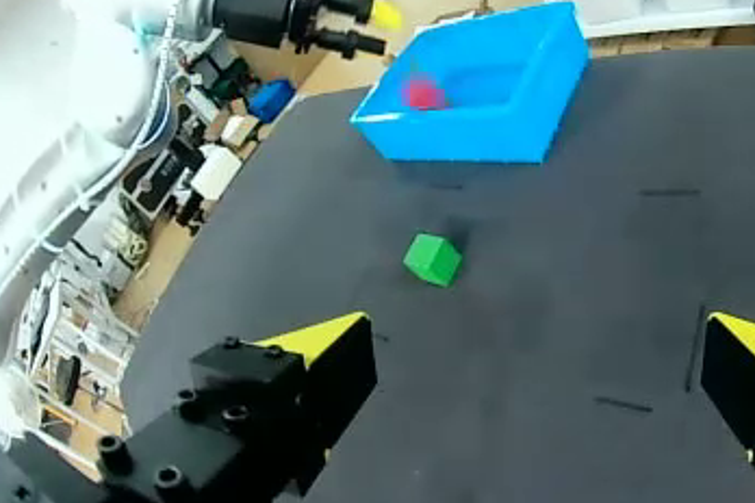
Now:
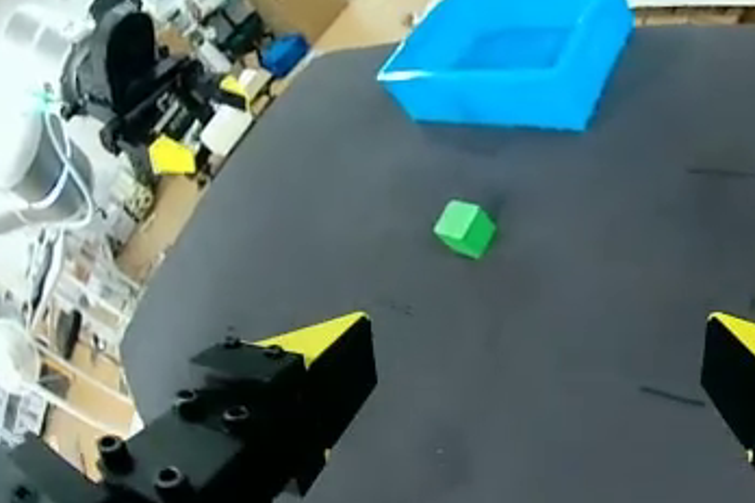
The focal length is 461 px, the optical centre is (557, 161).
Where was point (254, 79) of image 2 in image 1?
[242, 125]
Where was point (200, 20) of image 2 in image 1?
[186, 66]
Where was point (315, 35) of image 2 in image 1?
[300, 80]
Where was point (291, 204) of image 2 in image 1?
[277, 244]
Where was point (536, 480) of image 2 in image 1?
[506, 491]
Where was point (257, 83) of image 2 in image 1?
[244, 129]
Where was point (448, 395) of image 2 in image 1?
[423, 415]
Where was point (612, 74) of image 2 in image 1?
[571, 105]
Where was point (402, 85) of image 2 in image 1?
[374, 127]
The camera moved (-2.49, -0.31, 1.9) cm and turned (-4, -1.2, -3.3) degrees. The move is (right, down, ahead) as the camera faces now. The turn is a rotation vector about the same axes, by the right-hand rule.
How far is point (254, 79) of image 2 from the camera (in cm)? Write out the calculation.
Match in image 1: (242, 125)
Lens distortion: too large to triangulate
Estimated depth ~ 259.4 cm
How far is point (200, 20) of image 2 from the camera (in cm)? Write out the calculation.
Match in image 1: (186, 66)
Lens distortion: too large to triangulate
Estimated depth ~ 282.9 cm
